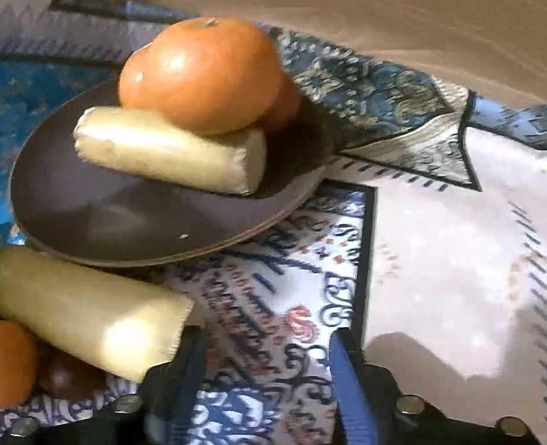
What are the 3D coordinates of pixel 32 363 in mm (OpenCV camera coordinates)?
(-93, 52, 106)

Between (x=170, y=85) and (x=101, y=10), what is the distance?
19.8 cm

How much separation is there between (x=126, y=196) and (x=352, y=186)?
124 mm

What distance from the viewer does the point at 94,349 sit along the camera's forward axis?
4.21 inches

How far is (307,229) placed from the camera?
0.175m

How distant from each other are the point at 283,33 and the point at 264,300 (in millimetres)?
226

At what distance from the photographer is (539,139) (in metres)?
0.214

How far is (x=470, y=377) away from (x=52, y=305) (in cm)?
17.2

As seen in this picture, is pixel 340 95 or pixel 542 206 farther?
pixel 340 95

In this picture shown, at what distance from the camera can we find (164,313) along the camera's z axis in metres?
0.109

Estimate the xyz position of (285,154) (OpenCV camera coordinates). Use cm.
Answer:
(0.7, -3.8, 19.5)

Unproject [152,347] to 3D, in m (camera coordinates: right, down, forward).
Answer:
(-0.039, 0.039, 0.103)

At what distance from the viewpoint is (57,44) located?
228 millimetres

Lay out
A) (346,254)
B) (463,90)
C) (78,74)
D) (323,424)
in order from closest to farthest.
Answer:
(323,424)
(346,254)
(463,90)
(78,74)

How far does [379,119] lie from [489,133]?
0.091 metres

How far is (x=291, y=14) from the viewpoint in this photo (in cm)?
25.8

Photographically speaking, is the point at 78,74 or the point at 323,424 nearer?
the point at 323,424

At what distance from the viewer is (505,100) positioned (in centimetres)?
24.2

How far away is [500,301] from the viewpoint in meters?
0.149

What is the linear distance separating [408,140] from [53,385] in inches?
10.32

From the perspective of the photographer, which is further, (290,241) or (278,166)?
(278,166)

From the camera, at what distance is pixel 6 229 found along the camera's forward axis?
17.2 centimetres

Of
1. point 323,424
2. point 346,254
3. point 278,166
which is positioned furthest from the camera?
point 278,166
